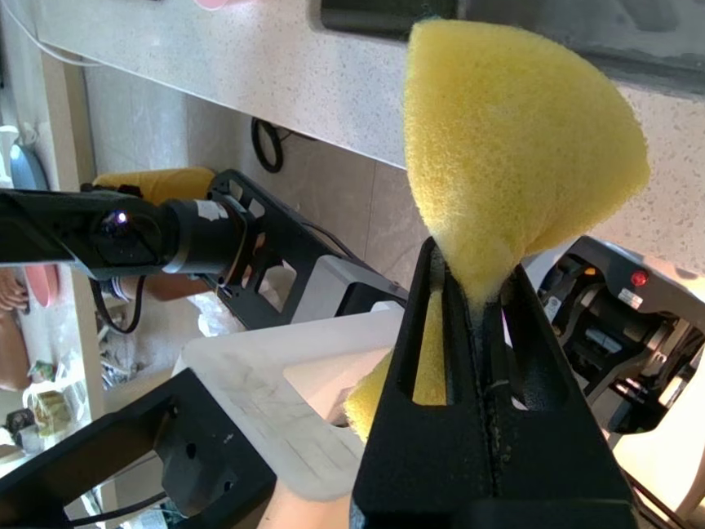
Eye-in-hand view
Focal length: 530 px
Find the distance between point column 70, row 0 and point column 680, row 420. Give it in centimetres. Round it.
127
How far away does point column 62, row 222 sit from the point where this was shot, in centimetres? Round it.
50
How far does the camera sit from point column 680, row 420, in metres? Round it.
0.89
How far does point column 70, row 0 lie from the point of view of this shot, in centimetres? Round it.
92
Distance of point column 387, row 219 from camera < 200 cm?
Yes.
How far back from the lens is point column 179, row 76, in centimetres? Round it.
71
